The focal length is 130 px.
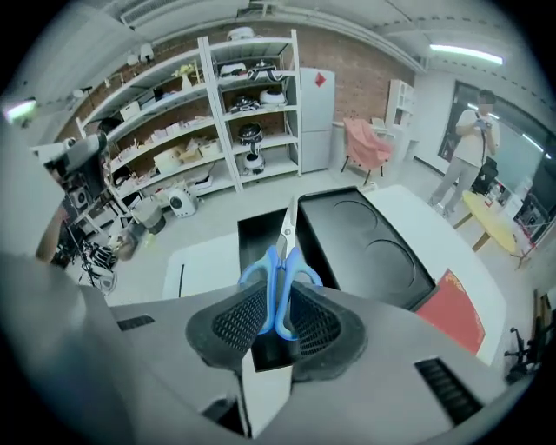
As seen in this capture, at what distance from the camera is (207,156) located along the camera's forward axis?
1541 mm

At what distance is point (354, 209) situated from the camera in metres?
0.225

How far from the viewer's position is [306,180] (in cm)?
205.2

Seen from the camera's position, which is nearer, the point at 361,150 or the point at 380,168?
the point at 361,150

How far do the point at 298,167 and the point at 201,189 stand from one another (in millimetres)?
1552

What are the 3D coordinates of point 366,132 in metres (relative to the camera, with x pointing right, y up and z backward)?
(1.498, 1.493, -1.792)

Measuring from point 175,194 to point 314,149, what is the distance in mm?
2136

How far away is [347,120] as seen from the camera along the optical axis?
166.3 centimetres

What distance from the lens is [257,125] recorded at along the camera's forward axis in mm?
1617

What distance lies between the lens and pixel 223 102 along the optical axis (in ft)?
4.516

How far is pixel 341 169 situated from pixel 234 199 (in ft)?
6.185

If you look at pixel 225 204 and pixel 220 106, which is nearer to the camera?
pixel 220 106

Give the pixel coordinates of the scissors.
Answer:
(282, 260)

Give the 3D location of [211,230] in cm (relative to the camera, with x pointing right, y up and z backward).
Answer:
(-84.8, -14.6, -154.7)

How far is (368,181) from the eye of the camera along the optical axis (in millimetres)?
1925

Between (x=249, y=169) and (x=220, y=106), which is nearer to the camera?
(x=220, y=106)

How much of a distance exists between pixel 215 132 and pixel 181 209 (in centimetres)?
129.1

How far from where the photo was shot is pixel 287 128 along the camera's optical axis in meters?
1.992
